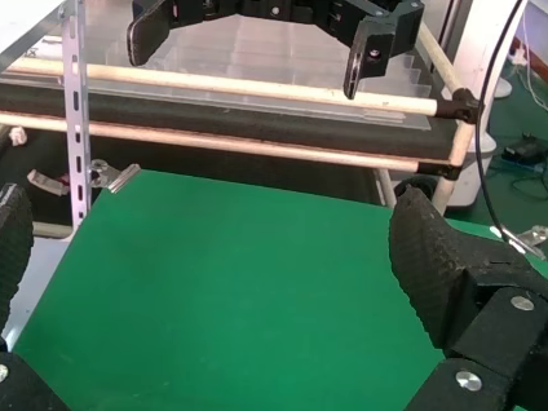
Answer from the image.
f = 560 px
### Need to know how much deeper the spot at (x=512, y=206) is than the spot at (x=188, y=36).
by 139.4 cm

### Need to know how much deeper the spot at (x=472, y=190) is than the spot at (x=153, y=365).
by 183.6 cm

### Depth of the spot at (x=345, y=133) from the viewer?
Its depth is about 103.3 cm.

